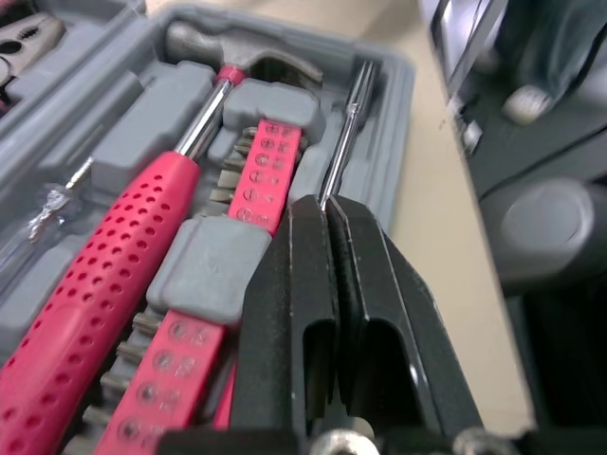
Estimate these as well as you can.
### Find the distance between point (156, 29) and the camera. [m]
0.161 metres

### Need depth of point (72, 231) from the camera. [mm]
120 millimetres

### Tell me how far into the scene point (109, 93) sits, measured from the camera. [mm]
141 millimetres

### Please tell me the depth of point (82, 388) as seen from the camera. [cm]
8.8 centimetres

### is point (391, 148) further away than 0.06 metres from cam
yes

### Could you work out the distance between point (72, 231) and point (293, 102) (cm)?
9.2 centimetres

